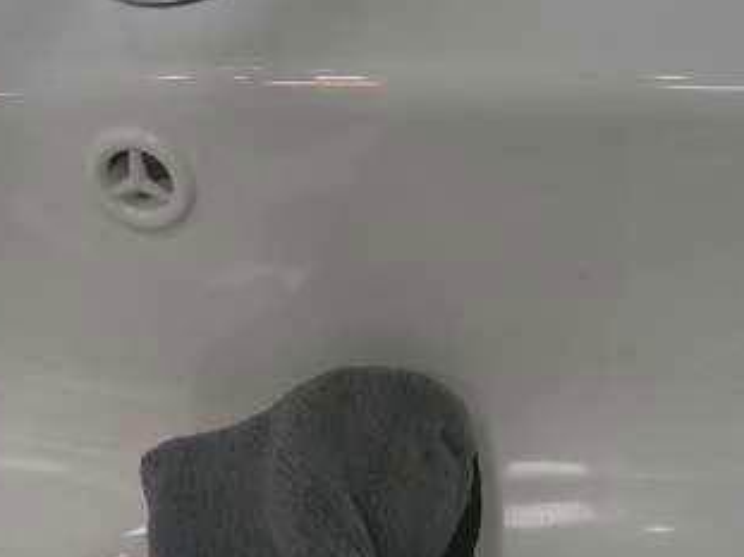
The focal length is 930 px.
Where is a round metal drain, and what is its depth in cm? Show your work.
Location: (144, 185)
Opposite edges: (99, 139), (178, 219)
Size in the image = sqrt((178 - 99)^2 + (219 - 139)^2) = 112 px
Actual size: about 2.8 cm
Distance from the camera = focal length * actual size / size in the image = 930 * 2.8 / 112 = 23.2 cm
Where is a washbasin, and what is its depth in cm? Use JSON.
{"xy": [659, 144], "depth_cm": 20.1}
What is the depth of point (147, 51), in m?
0.235
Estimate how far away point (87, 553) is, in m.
0.289
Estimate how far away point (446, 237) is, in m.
0.229
